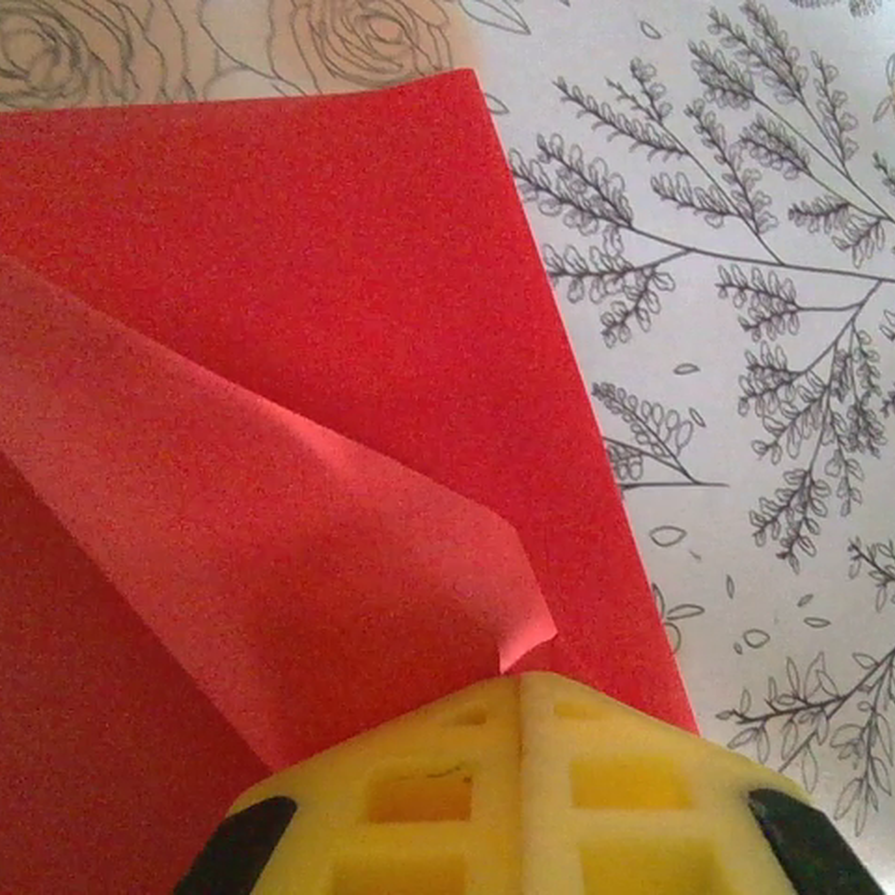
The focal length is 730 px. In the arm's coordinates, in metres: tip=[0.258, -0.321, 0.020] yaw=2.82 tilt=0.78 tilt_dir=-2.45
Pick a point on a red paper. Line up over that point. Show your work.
Red paper: at (329, 252)
Spot straight below the gripper: (510, 710)
Error right in the picture ≈ -0.026 m
Error up in the picture ≈ 0.059 m
Picture right, in the arm's axes = (cos(yaw), sin(yaw)) = (cos(2.82), sin(2.82)) = (-0.949, 0.316)
Picture up, in the arm's axes = (-sin(yaw), cos(yaw)) = (-0.316, -0.949)
Move = error right × picture right + error up × picture up = -0.026 × (-0.949, 0.316) + 0.059 × (-0.316, -0.949) = (0.006, -0.064) m
Target = tip + move = (0.258, -0.321) + (0.006, -0.064) = (0.264, -0.385) m
Length of the move = √(0.006² + (-0.064)²) = 0.064 m
Lined up already (within 0.02 m)? 0.064 ≥ 0.02, so no
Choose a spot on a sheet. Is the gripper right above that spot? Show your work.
Sheet: at (810, 213)
Spot straight below the gripper: (510, 710)
Error right in the picture ≈ 0.064 m
Error up in the picture ≈ 0.084 m
Picture right, in the arm's axes = (cos(yaw), sin(yaw)) = (cos(2.82), sin(2.82)) = (-0.949, 0.316)
Picture up, in the arm's axes = (-sin(yaw), cos(yaw)) = (-0.316, -0.949)
Move = error right × picture right + error up × picture up = 0.064 × (-0.949, 0.316) + 0.084 × (-0.316, -0.949) = (-0.087, -0.059) m
Target = tip + move = (0.258, -0.321) + (-0.087, -0.059) = (0.171, -0.380) m
Length of the move = √((-0.087)² + (-0.059)²) = 0.105 m
Lined up (within 0.02 m)? 0.105 ≥ 0.02, so no
